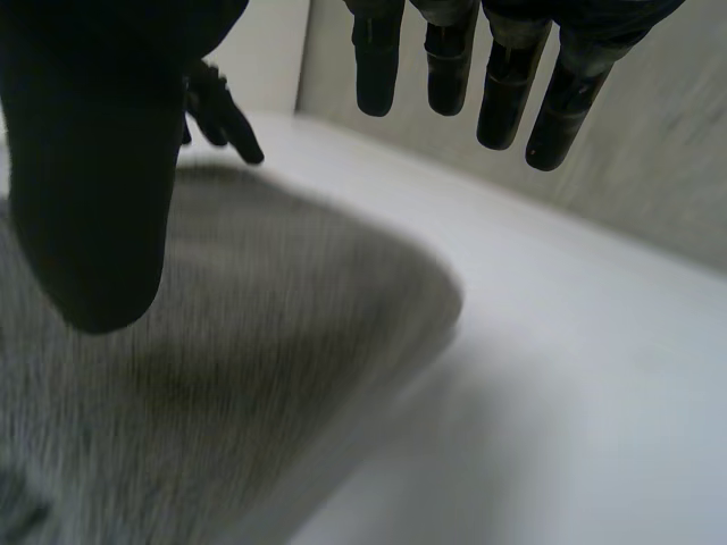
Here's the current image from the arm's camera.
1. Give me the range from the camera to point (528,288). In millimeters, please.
380
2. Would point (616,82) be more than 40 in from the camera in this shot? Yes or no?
no
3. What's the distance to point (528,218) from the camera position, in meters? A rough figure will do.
0.59
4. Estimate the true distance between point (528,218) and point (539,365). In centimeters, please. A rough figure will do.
34
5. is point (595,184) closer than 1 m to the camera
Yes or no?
yes
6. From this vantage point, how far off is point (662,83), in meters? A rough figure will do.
0.53
